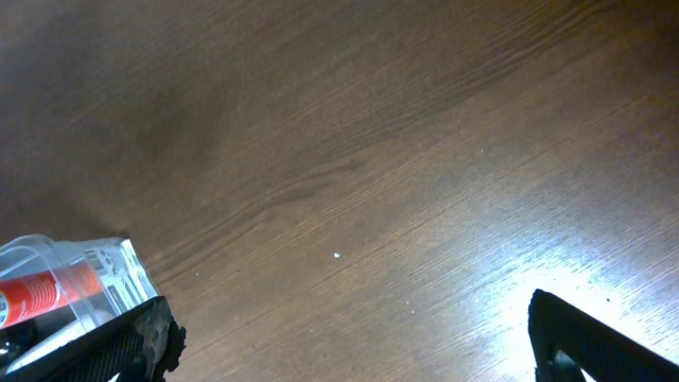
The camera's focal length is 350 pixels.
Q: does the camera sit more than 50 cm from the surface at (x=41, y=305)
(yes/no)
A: no
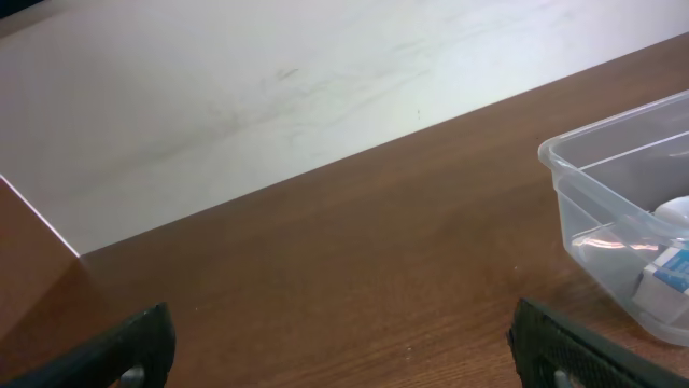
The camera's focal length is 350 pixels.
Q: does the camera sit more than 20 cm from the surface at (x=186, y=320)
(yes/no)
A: yes
